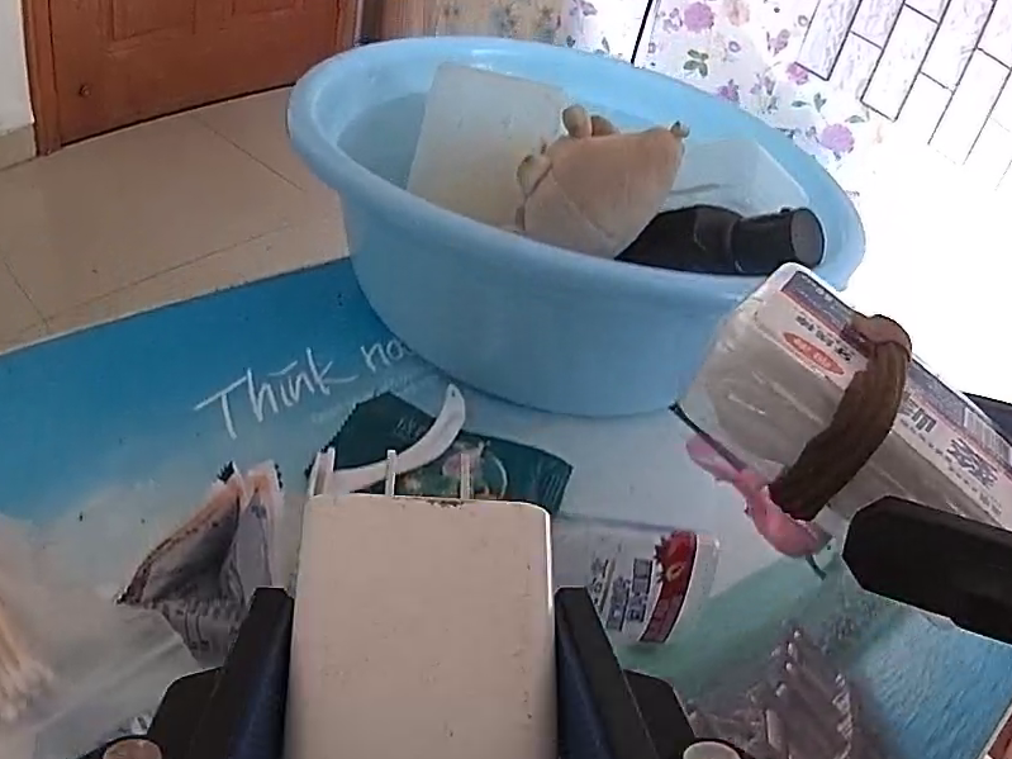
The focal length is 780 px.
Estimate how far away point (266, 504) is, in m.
0.219
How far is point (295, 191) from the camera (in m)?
1.492
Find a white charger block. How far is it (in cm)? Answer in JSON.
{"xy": [421, 627], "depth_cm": 10.7}
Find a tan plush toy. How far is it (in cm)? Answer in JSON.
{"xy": [597, 181], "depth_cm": 26.7}
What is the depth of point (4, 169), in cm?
145.6
